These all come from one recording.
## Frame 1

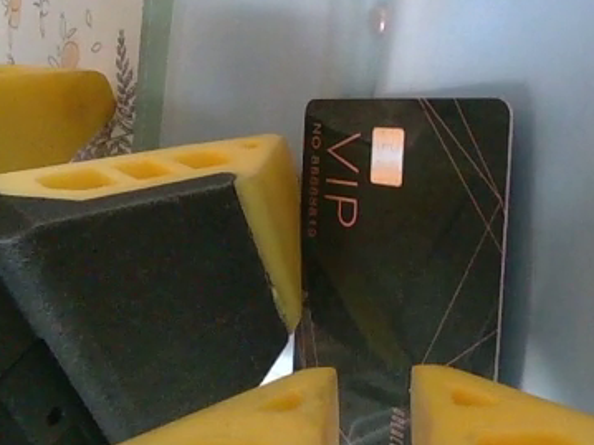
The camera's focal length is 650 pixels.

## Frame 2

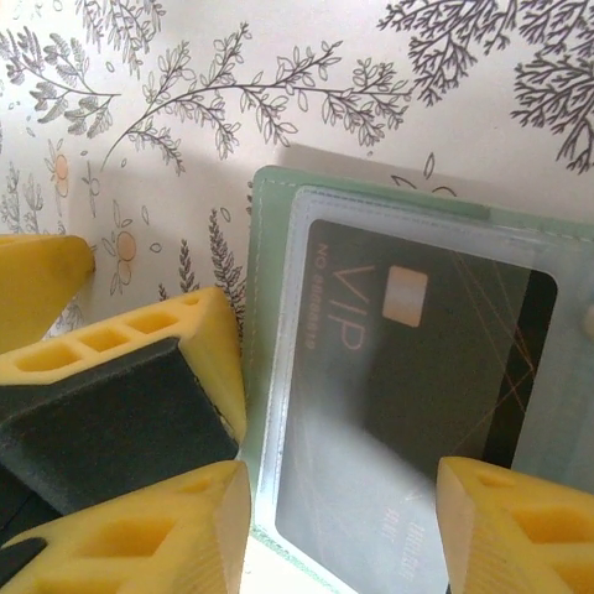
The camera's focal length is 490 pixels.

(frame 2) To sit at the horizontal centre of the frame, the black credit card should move left.
